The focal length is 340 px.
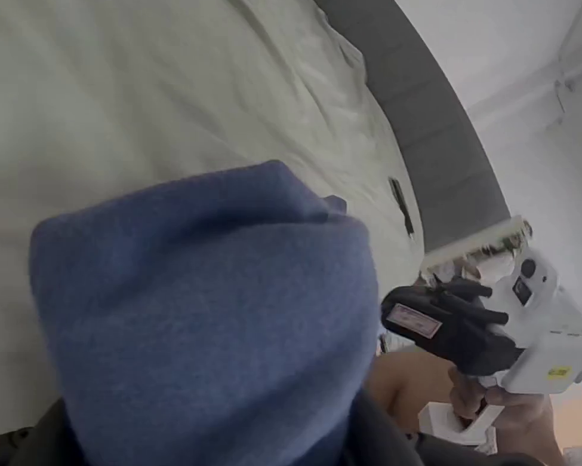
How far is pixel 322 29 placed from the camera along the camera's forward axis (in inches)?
31.88

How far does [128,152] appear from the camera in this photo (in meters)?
0.14

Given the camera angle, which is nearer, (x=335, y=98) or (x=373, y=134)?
(x=335, y=98)

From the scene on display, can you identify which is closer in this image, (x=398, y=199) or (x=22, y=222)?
(x=22, y=222)

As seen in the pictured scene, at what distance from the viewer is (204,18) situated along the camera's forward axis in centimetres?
26.7

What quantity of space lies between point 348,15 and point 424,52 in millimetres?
314

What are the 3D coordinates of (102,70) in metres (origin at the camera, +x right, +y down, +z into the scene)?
(-0.092, -0.083, 0.139)

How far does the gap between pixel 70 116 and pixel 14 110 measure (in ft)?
0.09

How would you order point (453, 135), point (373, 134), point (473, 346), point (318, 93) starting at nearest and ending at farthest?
point (473, 346), point (318, 93), point (373, 134), point (453, 135)

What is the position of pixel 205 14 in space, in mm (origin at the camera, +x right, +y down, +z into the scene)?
(-73, -208, 271)

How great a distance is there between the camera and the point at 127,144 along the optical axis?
144 mm

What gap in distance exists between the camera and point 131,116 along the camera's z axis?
15.0cm

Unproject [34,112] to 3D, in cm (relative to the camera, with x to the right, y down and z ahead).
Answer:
(-10.2, -4.8, 10.4)

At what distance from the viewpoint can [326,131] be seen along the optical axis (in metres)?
0.46

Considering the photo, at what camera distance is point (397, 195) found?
0.81m

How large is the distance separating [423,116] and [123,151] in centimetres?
107.3

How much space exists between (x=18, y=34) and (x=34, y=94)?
3.5 centimetres

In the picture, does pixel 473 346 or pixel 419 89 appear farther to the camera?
pixel 419 89

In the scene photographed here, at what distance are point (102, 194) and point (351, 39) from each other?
3.969ft

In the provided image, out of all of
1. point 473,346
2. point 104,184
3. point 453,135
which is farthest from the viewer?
point 453,135

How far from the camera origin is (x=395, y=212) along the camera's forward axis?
70.1 centimetres

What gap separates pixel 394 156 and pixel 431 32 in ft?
5.92

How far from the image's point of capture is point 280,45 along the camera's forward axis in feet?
1.39
